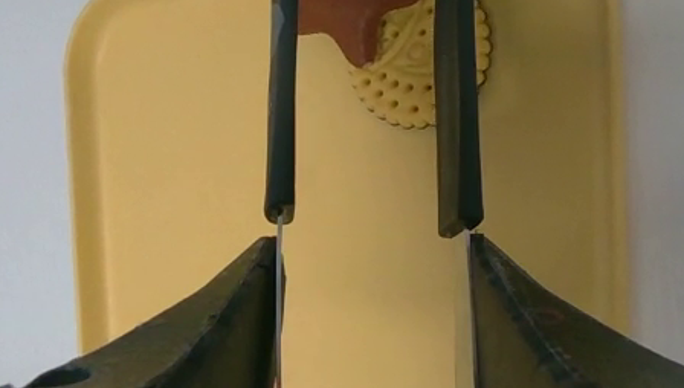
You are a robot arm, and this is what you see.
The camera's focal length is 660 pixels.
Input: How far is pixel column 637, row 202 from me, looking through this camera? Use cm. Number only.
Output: 18.4
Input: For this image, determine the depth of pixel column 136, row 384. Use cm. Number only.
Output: 7.1
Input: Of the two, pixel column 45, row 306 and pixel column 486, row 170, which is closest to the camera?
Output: pixel column 486, row 170
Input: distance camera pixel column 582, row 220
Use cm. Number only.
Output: 19.2
